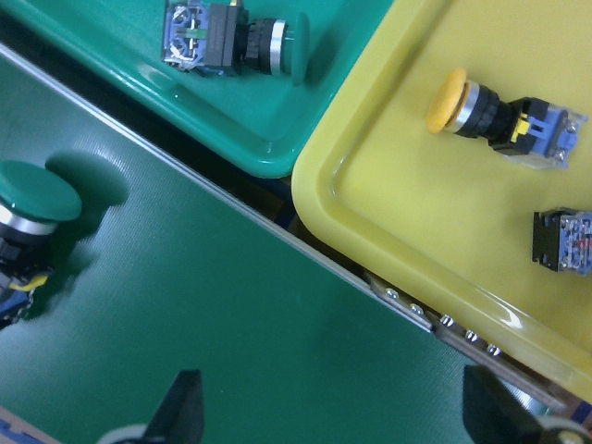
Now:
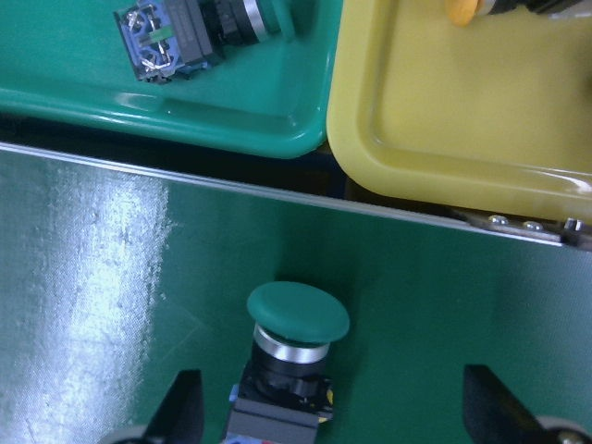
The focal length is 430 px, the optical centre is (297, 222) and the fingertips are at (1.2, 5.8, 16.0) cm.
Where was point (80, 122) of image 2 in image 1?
[97, 72]
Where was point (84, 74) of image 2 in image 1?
[121, 34]
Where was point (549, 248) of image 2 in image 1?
[419, 331]
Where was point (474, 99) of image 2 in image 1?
[420, 193]
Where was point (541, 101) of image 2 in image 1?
[472, 217]
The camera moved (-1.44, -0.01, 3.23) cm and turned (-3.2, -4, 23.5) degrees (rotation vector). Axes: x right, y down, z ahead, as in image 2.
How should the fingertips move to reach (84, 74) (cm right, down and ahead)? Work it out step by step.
Match in image 1: (121, 34)
Lens distortion: small
Without the rotation = (121, 34) rotated by (3.2, 4, -23.5) degrees = (87, 92)
Shift in y = 92 - 74 = 18 px
Pixels from centre = 92 - 222 = -130 px
Depth = (focal length * move down - pixels from centre * move ahead) / shift = (430 * (-0.01) - (-130) * 3.23) / 18 = (-4.3 - (-419.9)) / 18 = 415.6 / 18 = 23.1 cm
Right of the camera = (x - centre x) * depth / focal length = (84 - 297) * 23.1 / 430 = -11.4 cm
Down from the camera = (y - centre y) * depth / focal length = (74 - 222) * 23.1 / 430 = -8.0 cm
Offset = (right, down, depth) - fingertips = (-11.4, -8.0, 23.1) - (1.2, 5.8, 16.0) = (-12.6, -13.8, 7.1) cm
Is that point where the fingertips would close? no
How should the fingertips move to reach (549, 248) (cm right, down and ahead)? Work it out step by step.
Match in image 1: (419, 331)
Lens distortion: small
Without the rotation = (419, 331) rotated by (3.2, 4, -23.5) degrees = (479, 244)
Shift in x = 479 - 549 = -70 px
Pixels from centre = 479 - 297 = 182 px
Depth = (focal length * move right - pixels from centre * move ahead) / shift = (430 * (-1.44) - 182 * 3.23) / (-70) = (-619.2 - 587.86) / (-70) = -1207.06 / (-70) = 17.2 cm
Right of the camera = (x - centre x) * depth / focal length = (549 - 297) * 17.2 / 430 = 10.1 cm
Down from the camera = (y - centre y) * depth / focal length = (248 - 222) * 17.2 / 430 = 1.0 cm
Offset = (right, down, depth) - fingertips = (10.1, 1.0, 17.2) - (1.2, 5.8, 16.0) = (8.9, -4.8, 1.2) cm
Is that point where the fingertips would close? no
